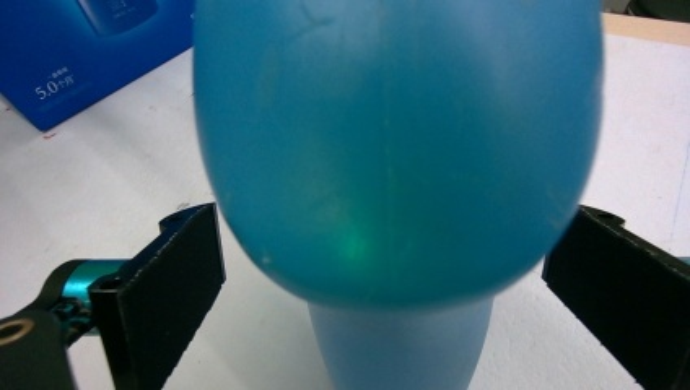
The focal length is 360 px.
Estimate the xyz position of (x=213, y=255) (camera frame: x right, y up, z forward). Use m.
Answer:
(-0.034, -0.016, 0.093)

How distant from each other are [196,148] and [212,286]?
218mm

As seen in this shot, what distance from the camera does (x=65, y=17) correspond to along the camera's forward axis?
306 millimetres

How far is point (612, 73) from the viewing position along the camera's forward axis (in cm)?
27.9

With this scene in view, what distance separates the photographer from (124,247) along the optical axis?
0.224 m

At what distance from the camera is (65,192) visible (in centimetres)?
26.7

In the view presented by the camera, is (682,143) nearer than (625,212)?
No

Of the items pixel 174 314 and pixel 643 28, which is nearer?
pixel 174 314

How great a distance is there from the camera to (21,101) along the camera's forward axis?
12.03 inches

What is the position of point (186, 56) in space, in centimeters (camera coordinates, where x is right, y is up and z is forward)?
(-17.7, 15.5, 39.4)

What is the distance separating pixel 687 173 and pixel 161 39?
0.459 meters

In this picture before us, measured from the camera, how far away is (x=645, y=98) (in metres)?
0.256

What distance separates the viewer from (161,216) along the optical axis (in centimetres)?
23.8

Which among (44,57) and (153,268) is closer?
(153,268)

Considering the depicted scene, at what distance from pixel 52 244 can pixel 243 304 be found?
15.1 cm

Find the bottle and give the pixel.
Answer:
(391, 155)

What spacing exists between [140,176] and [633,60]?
40.3cm

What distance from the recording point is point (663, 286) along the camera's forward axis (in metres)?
0.064
